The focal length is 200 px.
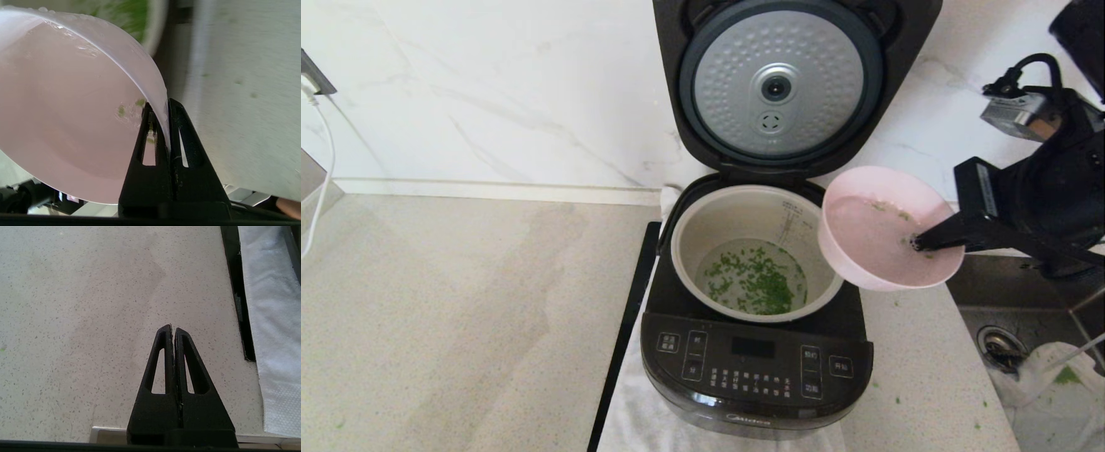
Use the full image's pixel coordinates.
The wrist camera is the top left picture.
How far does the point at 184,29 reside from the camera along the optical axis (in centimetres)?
33.9

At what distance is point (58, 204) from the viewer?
25.99 inches

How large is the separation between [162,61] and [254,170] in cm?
27.6

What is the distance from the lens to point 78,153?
0.197 metres

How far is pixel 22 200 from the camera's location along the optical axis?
533 millimetres

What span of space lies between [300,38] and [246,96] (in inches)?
4.33

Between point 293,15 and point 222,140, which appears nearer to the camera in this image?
point 293,15

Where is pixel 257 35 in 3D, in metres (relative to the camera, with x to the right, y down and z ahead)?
(0.162, -0.118, 0.309)

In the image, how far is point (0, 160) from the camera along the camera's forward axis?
834 mm

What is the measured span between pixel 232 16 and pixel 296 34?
93mm

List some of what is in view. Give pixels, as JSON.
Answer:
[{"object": "pink bowl", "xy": [47, 106]}]

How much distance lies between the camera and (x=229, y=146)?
0.400 m

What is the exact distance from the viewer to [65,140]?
19.6cm

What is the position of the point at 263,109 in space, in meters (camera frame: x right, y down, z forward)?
(0.192, -0.005, 0.347)

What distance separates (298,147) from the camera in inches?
13.77

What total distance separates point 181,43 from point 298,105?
212 millimetres
